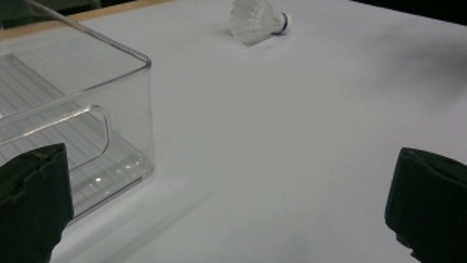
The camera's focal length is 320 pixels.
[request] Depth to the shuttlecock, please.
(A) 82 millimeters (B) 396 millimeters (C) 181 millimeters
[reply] (B)
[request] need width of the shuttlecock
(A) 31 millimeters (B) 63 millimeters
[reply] (B)
